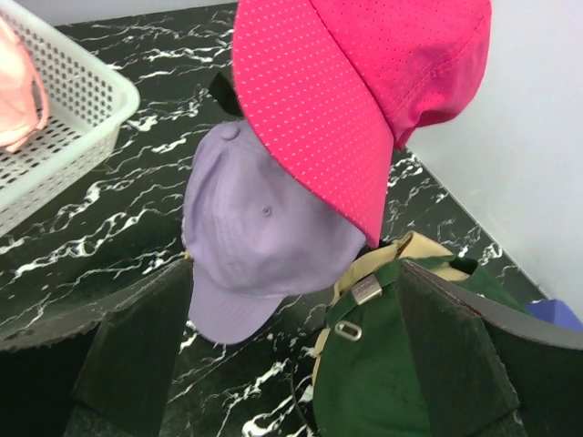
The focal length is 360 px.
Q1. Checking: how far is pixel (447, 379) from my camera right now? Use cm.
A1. about 10 centimeters

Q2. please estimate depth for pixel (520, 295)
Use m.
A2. about 0.60 meters

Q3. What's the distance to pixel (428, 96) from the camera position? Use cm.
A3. about 20 centimeters

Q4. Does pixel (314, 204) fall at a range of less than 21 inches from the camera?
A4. yes

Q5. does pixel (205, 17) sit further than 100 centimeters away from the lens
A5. no

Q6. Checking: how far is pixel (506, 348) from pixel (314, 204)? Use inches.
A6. about 8 inches

